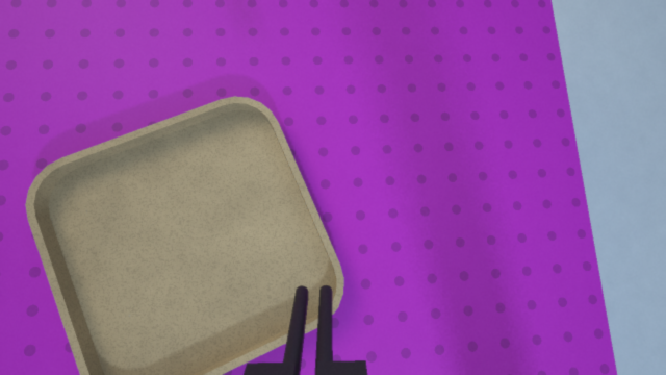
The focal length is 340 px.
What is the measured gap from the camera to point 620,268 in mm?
1071

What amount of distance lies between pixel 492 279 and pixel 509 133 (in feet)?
0.456

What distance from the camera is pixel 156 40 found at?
0.309 metres

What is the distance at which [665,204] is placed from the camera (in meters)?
1.119

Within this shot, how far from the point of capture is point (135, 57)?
30.5cm

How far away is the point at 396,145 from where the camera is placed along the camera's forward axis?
314mm

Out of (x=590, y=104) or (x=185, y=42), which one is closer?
(x=185, y=42)

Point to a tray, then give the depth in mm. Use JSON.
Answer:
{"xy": [181, 244], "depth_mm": 281}

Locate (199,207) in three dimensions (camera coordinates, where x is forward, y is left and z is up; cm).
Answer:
(28.7, 11.4, -1.7)

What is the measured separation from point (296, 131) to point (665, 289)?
1.384 m

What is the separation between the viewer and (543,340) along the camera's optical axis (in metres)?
0.299

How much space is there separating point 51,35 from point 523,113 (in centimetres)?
44.3

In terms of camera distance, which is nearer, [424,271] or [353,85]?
[424,271]

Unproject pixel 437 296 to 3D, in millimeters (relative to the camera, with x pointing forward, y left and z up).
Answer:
(296, -92, -95)

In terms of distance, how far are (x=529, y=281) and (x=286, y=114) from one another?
0.267m

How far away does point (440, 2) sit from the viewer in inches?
13.44

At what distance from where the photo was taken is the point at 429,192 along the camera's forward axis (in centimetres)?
31.0

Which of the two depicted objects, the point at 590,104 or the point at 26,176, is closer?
the point at 26,176
